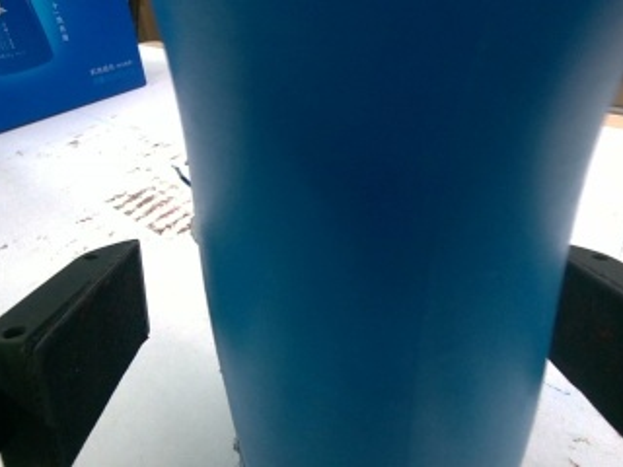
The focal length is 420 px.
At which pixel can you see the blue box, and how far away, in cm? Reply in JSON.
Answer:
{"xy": [0, 67], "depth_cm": 35.0}

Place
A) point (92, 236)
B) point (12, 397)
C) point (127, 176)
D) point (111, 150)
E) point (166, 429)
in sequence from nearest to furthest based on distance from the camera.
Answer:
point (12, 397)
point (166, 429)
point (92, 236)
point (127, 176)
point (111, 150)

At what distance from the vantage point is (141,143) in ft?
1.099

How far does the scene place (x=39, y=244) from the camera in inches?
9.02

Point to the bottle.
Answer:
[390,195]

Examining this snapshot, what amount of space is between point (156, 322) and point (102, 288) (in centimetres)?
11.3

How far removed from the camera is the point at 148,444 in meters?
0.136

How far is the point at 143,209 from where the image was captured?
253 millimetres

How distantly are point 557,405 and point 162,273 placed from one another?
17.1 centimetres

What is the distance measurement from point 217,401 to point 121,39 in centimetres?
41.0

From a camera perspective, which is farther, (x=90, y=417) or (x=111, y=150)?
(x=111, y=150)

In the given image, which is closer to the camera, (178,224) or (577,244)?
(577,244)

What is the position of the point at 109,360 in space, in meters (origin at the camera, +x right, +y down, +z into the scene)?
(-0.037, 0.024, 0.077)

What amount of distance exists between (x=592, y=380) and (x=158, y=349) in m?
0.144

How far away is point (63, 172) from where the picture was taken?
0.300 meters

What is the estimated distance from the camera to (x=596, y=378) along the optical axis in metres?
0.079

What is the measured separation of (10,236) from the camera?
0.775 ft

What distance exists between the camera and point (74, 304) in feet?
0.218

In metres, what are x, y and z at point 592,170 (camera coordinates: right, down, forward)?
(0.176, -0.040, 0.270)
